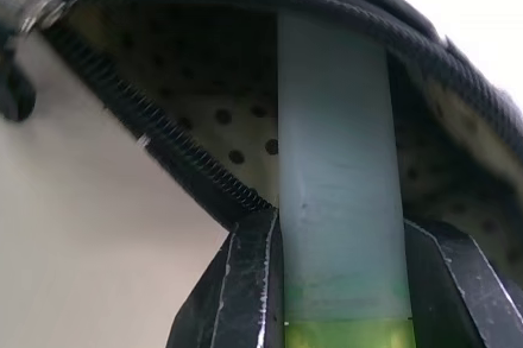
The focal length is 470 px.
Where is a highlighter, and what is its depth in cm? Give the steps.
Position in the image: (336, 235)
Edges: (284, 239), (404, 236)
Size in the image = √((404 - 284)² + (239 - 236)²) = 120 px
Actual size ≈ 2.2 cm
Depth = focal length · actual size / size in the image = 470 · 2.2 / 120 = 8.6 cm
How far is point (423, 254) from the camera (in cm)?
8.2
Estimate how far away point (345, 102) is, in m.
0.09
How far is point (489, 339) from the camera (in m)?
0.06
